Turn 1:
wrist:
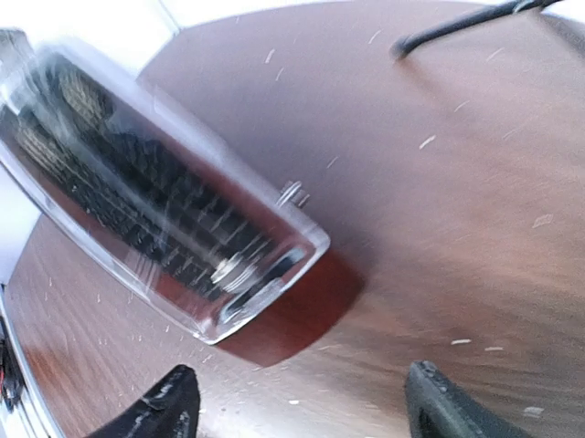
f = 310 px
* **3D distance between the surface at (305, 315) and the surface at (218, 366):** 3.0 inches
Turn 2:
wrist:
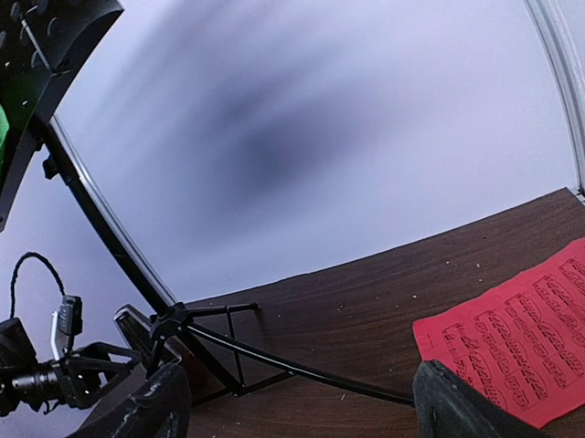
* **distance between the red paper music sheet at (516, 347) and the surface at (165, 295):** 39.4 inches
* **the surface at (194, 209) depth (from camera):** 29.9 inches
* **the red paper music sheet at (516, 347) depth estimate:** 10.5 inches
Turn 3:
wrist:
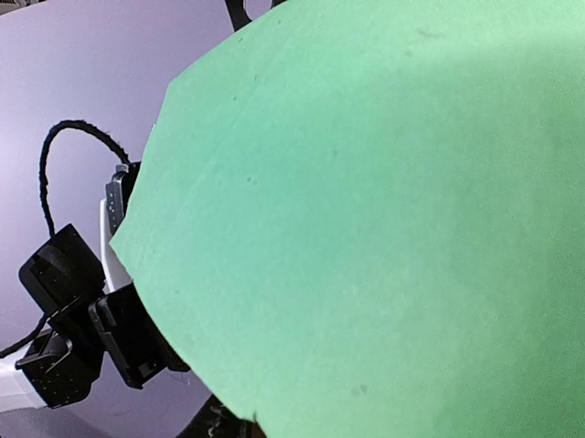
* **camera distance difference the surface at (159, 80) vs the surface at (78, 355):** 11.1 inches
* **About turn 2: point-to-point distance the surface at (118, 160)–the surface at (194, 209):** 11.6 inches
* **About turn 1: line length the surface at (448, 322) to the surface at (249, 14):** 23.6 inches
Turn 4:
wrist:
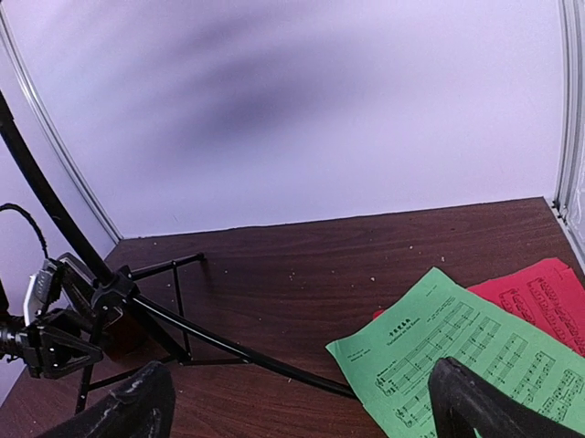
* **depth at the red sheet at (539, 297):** 12.3 inches
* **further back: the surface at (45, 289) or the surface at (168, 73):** The surface at (168, 73)
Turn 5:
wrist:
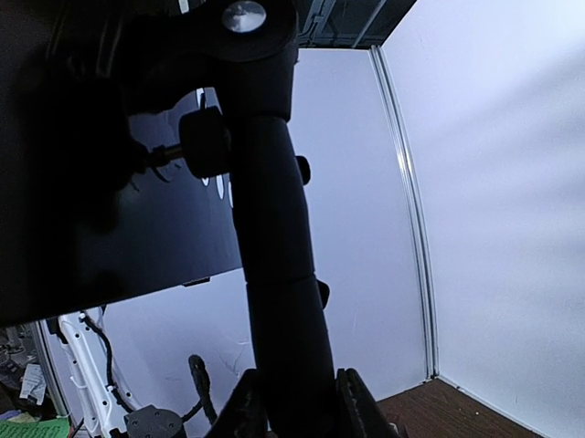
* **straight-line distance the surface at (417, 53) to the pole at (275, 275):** 30.4 inches
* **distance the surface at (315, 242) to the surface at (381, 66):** 20.8 inches
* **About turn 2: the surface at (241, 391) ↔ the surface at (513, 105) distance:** 25.0 inches
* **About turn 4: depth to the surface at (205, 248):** 26.5 inches
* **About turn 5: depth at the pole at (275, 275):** 3.0 inches
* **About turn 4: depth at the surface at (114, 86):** 22.3 inches
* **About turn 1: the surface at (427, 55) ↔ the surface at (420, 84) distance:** 2.1 inches
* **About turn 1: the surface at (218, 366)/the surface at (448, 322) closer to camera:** The surface at (448, 322)
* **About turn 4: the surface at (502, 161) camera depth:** 17.6 inches
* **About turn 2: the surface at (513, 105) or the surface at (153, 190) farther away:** The surface at (153, 190)
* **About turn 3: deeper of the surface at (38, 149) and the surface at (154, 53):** The surface at (154, 53)
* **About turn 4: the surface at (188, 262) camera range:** 25.4 inches
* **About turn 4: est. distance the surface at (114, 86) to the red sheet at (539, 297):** 33.9 inches
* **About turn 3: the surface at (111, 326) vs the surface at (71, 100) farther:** The surface at (71, 100)
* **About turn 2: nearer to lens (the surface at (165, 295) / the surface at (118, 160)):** The surface at (118, 160)
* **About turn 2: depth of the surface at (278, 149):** 23.9 inches
